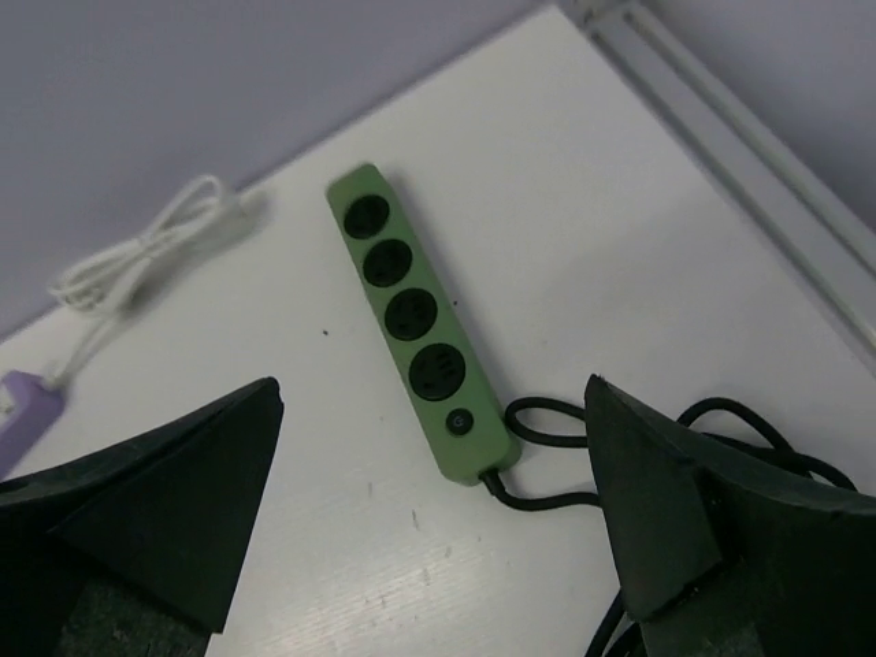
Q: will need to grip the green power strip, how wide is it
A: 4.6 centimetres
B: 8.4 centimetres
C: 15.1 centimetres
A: A: 4.6 centimetres
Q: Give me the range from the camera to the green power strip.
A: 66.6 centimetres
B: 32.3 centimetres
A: B: 32.3 centimetres
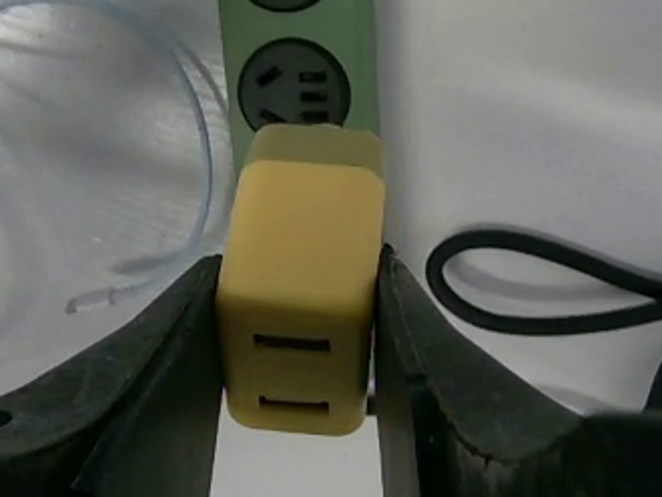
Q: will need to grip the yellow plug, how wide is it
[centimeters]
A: 2.5 centimetres
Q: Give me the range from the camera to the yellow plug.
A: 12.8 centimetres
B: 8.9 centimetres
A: A: 12.8 centimetres
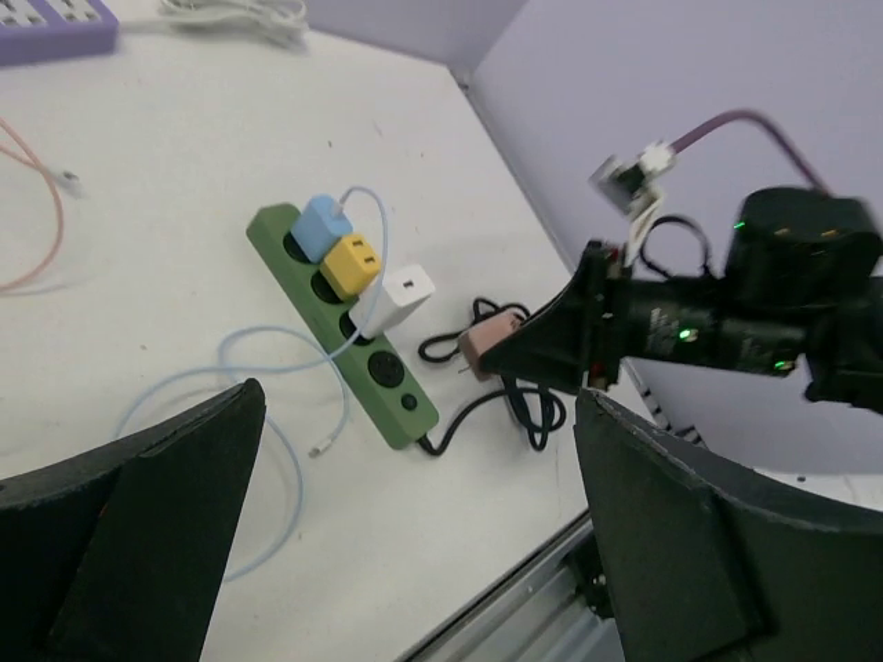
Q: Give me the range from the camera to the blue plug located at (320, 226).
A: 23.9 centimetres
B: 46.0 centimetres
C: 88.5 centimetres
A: B: 46.0 centimetres
